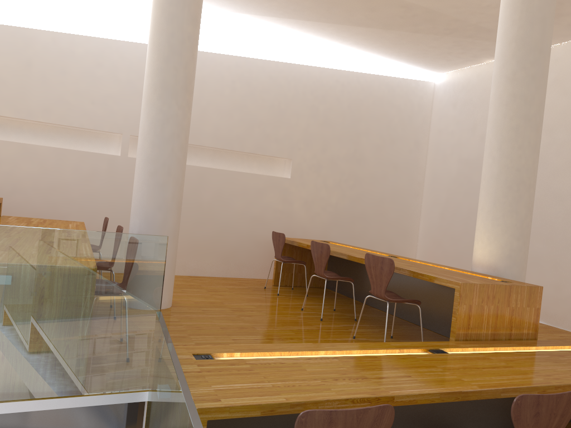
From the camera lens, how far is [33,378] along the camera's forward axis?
2.21m

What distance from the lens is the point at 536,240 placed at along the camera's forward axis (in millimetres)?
5669

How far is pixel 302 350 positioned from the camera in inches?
103

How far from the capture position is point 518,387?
94.0 inches

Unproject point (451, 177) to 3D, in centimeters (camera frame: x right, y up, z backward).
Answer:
(237, 52, -703)

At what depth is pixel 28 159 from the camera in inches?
214

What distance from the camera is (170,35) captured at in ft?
13.6

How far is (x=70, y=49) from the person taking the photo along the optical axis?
5.55 meters

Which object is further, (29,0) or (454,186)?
(454,186)

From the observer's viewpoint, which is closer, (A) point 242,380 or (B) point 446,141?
(A) point 242,380

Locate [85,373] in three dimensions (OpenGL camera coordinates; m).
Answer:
(-0.94, -0.74, -2.31)

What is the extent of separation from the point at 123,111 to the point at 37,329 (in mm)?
4071

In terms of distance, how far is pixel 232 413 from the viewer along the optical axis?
182 centimetres

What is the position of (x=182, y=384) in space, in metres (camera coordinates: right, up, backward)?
(-0.32, -0.53, -1.53)

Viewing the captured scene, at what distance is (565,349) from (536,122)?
5.82 ft

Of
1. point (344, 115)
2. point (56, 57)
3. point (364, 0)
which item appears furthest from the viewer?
point (344, 115)

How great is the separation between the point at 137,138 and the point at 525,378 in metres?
5.01

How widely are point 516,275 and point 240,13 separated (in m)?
4.20

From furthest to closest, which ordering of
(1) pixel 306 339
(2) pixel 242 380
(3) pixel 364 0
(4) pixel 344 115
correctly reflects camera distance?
(4) pixel 344 115, (3) pixel 364 0, (1) pixel 306 339, (2) pixel 242 380

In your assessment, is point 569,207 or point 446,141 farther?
point 446,141

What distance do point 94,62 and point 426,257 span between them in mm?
5191

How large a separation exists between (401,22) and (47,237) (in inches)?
186

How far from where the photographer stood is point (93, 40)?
5.64 metres
